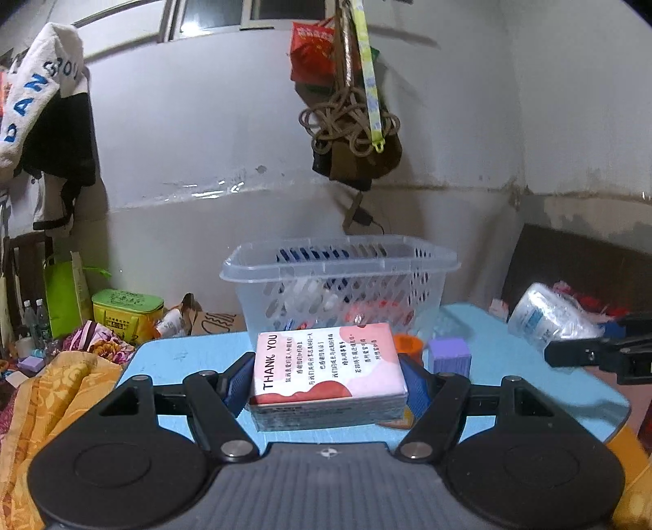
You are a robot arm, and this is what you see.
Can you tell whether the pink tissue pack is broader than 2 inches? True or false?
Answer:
true
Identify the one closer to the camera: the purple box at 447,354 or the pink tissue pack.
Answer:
the pink tissue pack
